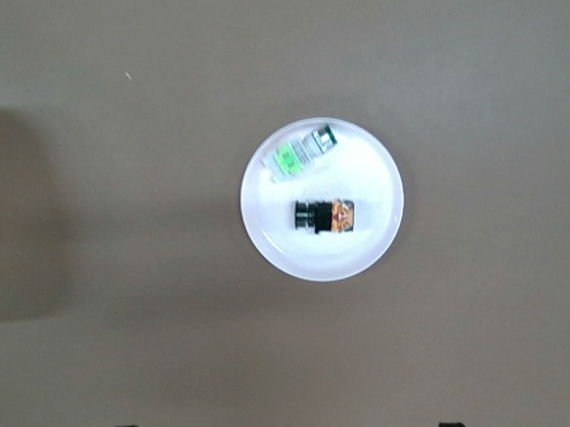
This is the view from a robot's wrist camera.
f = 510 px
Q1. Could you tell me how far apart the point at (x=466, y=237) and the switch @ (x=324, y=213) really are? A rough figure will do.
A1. 17 centimeters

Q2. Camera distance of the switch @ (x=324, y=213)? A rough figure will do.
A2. 57 centimeters

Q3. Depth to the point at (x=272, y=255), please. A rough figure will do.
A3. 59 centimeters

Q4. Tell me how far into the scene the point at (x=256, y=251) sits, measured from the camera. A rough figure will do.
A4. 61 centimeters

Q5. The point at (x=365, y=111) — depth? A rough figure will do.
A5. 57 centimeters

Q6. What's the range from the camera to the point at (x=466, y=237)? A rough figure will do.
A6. 58 centimeters

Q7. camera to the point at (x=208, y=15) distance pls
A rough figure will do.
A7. 58 centimeters

